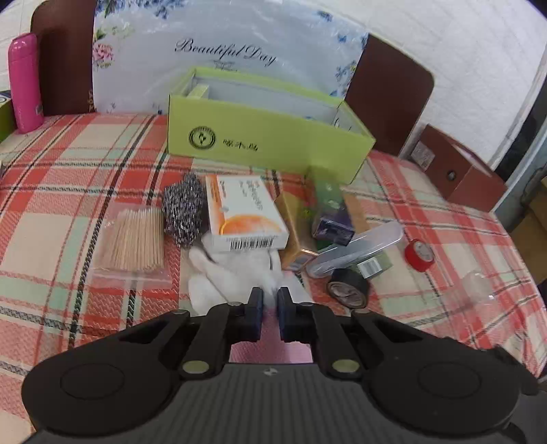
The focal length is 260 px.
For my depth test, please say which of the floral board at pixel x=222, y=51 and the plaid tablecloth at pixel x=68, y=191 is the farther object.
floral board
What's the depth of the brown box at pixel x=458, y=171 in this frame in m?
0.436
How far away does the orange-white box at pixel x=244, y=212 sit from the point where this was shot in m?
0.232
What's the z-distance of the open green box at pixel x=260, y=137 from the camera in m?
0.308
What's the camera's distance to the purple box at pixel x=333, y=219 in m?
0.239
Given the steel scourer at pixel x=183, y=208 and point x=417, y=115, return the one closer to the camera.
steel scourer at pixel x=183, y=208
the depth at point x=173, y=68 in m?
0.346
